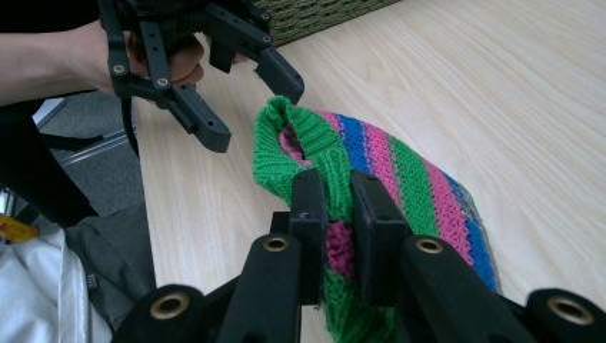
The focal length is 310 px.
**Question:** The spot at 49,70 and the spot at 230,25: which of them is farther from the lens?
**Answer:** the spot at 49,70

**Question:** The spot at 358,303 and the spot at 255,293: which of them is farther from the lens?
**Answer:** the spot at 358,303

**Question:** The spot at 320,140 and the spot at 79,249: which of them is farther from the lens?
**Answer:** the spot at 79,249

